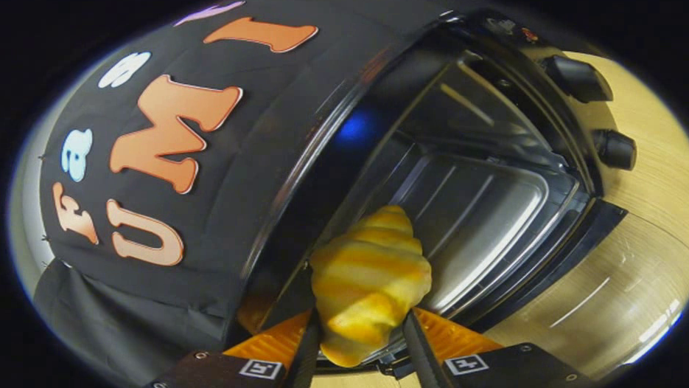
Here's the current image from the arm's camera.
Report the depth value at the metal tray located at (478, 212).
6.1 in
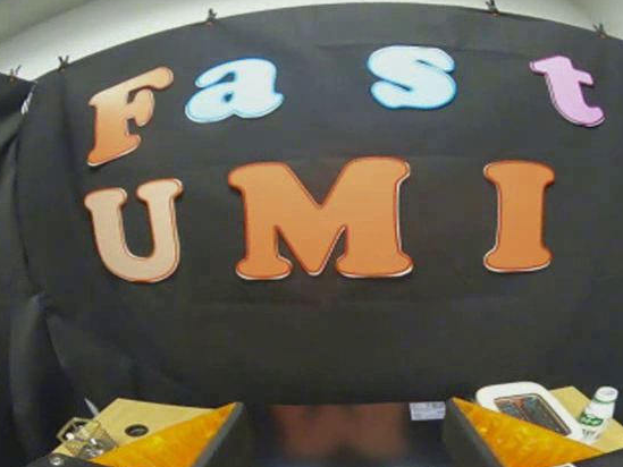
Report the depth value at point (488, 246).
28.8 in
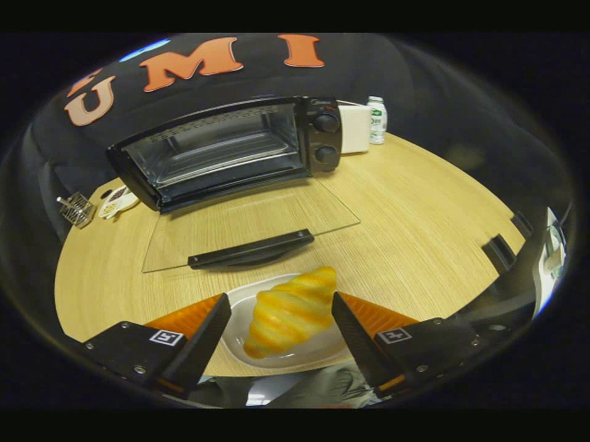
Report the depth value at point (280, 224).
12.1 in
